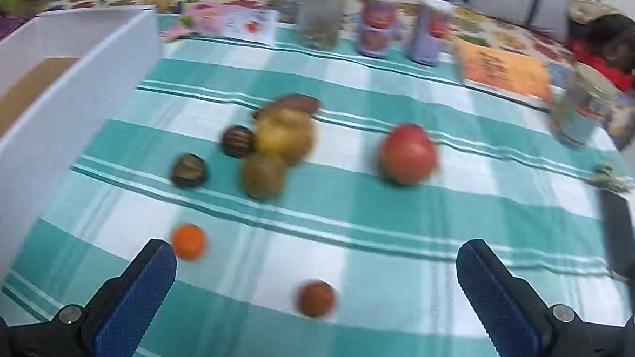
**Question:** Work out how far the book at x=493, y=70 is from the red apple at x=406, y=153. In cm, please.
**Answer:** roughly 37.3 centimetres

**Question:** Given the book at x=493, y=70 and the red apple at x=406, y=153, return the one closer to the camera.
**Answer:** the red apple

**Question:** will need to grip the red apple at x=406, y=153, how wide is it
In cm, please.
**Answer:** roughly 6.1 centimetres

